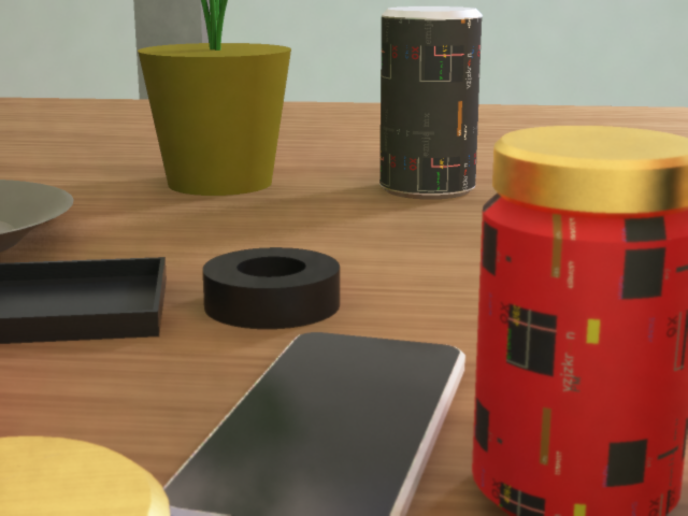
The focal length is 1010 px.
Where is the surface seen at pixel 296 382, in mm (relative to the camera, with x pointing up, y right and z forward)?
(-45, -17, 368)

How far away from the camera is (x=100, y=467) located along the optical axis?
0.252 metres

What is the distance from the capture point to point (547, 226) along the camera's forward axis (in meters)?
0.260

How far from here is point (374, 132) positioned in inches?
36.37

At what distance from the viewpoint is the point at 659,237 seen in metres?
0.255

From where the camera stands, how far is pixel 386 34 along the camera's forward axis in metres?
0.658

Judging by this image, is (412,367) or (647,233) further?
(412,367)

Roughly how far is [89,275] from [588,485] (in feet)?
0.998

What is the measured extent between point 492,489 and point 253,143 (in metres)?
0.426

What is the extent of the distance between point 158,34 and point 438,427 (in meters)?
1.721

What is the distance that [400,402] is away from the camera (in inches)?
13.82

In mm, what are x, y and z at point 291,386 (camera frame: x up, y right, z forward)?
(-46, -19, 364)

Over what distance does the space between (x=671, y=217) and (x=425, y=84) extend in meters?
0.403

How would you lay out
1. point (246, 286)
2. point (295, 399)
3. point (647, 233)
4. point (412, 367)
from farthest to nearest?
1. point (246, 286)
2. point (412, 367)
3. point (295, 399)
4. point (647, 233)

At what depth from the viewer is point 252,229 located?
1.974 ft

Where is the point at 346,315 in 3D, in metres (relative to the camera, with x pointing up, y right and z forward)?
(-0.026, 0.001, 0.459)

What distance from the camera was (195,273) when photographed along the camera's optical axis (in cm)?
51.9

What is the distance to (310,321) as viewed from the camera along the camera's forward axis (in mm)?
448

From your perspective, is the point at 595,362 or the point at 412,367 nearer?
the point at 595,362

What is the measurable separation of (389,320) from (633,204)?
0.210 m

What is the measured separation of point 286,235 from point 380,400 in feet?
0.813

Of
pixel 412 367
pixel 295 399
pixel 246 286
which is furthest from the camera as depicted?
pixel 246 286

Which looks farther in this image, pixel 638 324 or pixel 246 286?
pixel 246 286
